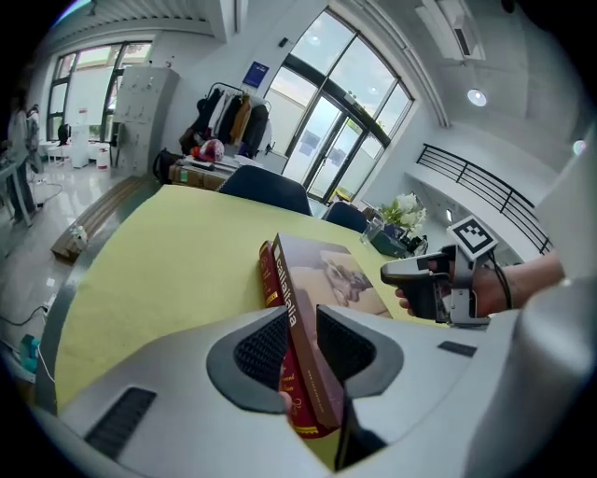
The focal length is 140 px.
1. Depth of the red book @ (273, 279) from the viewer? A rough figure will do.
0.19 m.
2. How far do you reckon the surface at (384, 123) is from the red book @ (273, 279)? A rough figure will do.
4.90 m.
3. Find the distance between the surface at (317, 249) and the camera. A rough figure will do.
0.25 m.
